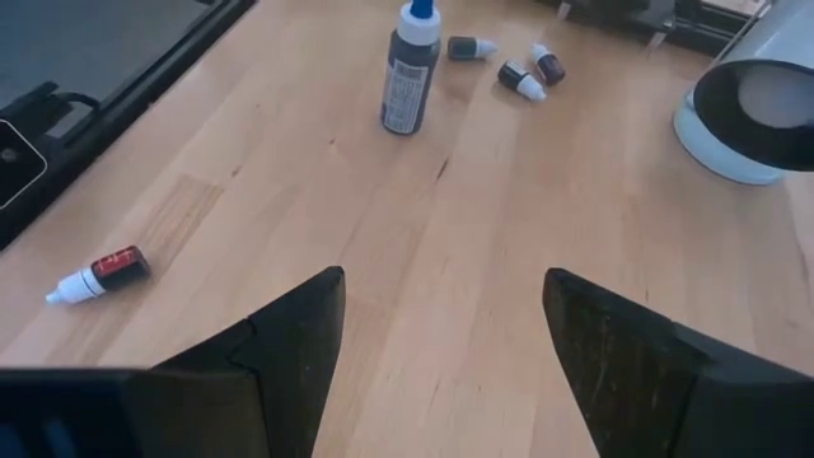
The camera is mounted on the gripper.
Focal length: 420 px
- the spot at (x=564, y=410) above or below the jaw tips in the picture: below
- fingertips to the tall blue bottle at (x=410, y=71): 0.008 m left, then 0.057 m up, then 0.204 m forward
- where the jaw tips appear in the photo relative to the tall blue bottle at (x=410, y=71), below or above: below
